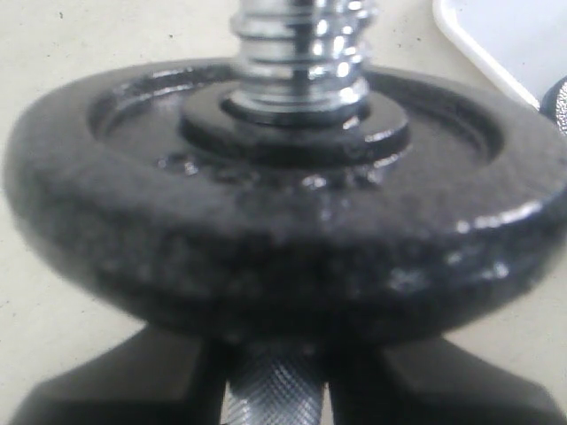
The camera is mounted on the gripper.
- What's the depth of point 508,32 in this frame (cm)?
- 32.4 centimeters
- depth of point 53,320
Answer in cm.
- 24.1 centimeters
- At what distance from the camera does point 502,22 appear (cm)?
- 32.7 centimeters
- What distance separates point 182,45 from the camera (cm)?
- 30.0 centimeters
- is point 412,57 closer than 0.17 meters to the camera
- nope
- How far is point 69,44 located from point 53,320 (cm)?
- 17.9 centimeters
